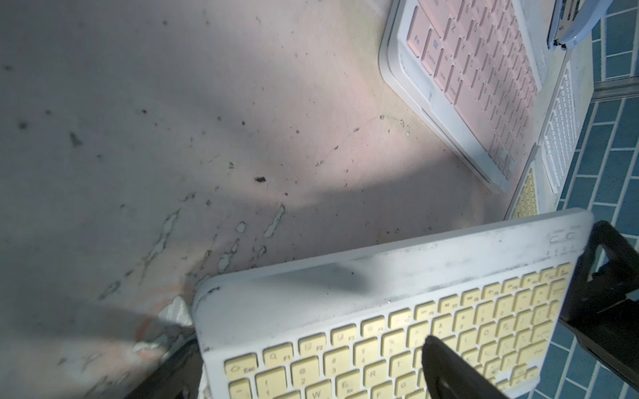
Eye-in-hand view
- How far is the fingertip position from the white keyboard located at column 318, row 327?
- 1.0cm
